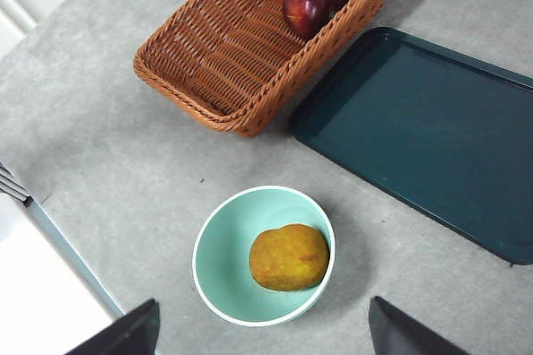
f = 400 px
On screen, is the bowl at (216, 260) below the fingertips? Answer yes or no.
no
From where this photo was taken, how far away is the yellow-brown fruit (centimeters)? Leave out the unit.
32.0
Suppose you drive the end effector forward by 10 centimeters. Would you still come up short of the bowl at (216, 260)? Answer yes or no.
yes
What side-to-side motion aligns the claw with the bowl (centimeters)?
4.2 left
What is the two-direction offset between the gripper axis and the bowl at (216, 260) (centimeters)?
4.2 left, 9.5 down
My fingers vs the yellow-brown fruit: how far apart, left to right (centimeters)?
2.0 right
